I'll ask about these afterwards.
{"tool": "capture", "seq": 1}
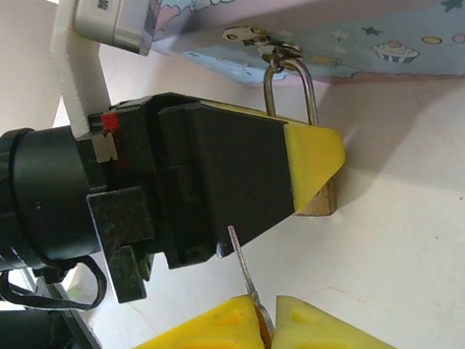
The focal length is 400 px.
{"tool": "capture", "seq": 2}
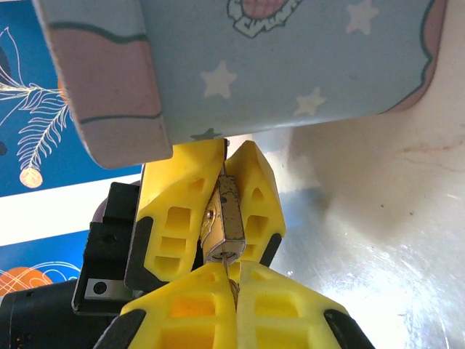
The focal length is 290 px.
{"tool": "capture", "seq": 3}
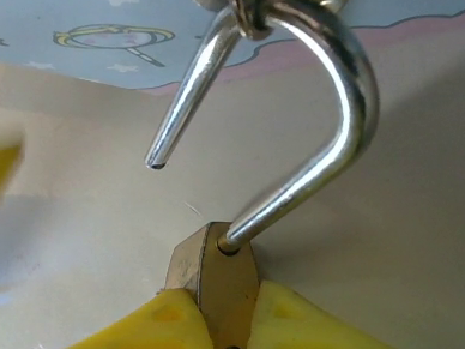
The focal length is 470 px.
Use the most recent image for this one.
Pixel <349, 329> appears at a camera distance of 3.1 inches.
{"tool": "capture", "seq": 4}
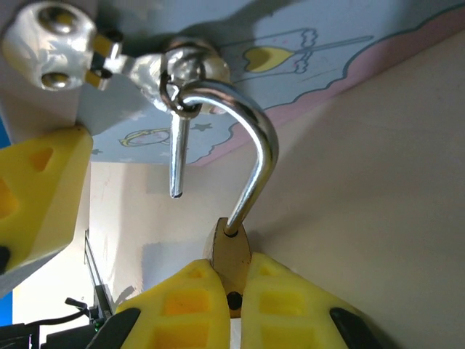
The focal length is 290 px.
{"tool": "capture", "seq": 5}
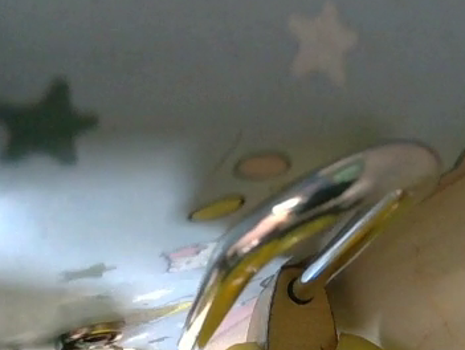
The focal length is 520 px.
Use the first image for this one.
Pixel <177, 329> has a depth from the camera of 3.0 inches.
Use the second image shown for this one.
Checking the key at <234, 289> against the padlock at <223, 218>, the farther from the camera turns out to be the padlock.
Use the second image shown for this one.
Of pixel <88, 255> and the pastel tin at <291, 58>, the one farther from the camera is pixel <88, 255>.
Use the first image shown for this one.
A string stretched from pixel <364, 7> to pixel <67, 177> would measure 4.7 inches.
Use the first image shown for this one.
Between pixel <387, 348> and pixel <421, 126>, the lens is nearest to pixel <387, 348>.
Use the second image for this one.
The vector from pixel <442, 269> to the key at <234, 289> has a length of 2.0 inches.
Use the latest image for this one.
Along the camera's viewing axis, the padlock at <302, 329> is 3.6 inches out.
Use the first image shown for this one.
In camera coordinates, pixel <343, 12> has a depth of 4.9 inches.
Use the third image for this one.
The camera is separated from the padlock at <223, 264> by 3.7 inches.
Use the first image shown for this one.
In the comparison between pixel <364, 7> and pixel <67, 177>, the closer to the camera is pixel <364, 7>.
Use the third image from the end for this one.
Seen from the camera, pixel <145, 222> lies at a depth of 5.4 inches.
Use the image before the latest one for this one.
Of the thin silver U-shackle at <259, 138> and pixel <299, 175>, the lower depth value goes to the thin silver U-shackle at <259, 138>.
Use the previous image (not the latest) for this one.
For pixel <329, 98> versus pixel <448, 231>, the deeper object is pixel <329, 98>.
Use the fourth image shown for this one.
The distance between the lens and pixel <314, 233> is 3.2 inches.
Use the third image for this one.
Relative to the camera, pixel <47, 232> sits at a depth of 7.2 inches.
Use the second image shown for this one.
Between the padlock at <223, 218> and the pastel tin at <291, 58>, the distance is 2.2 inches.
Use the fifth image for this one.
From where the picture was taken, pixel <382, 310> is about 3.4 inches away.
